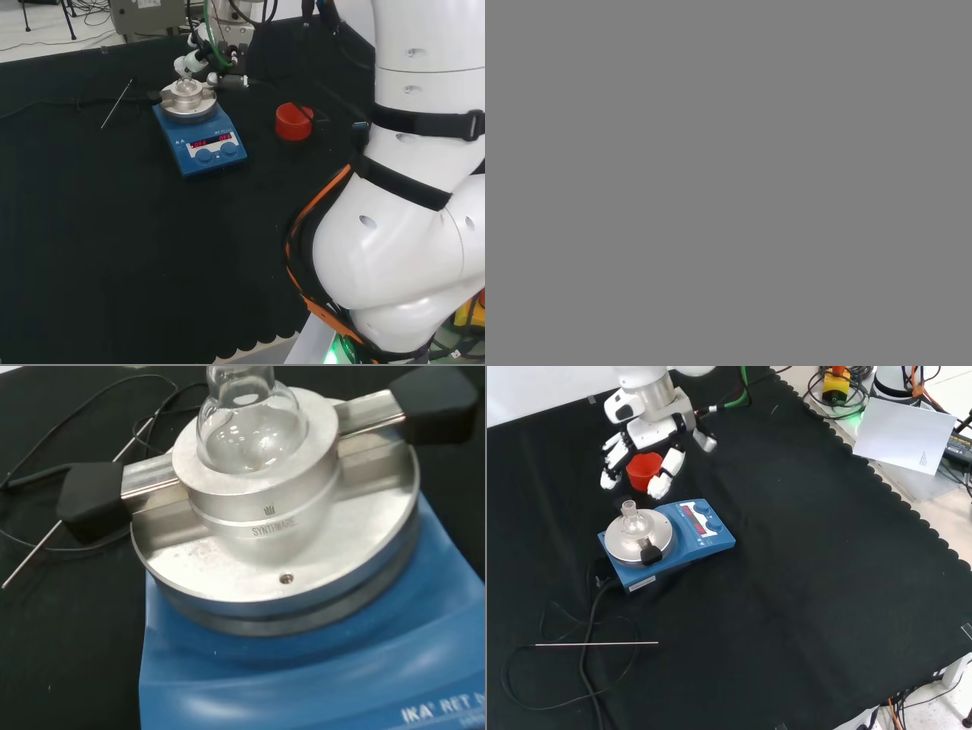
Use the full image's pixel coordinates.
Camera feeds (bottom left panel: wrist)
the depth at the surface at 28,640?
Options: 47.6 cm | 22.1 cm | 32.4 cm
32.4 cm
Estimate the camera's range to the surface at 23,530.
Options: 9.4 cm | 84.7 cm | 40.7 cm | 19.6 cm
40.7 cm
What's the difference between how far the surface at 55,572 is and how far the surface at 376,508 is from the camera?
Options: 15.8 cm | 7.8 cm
15.8 cm
I'm checking: the surface at 95,641 further than 55 cm from the camera?
Options: Yes | No
No
Report the depth value at the surface at 181,450.
Options: 41.2 cm | 22.2 cm
22.2 cm
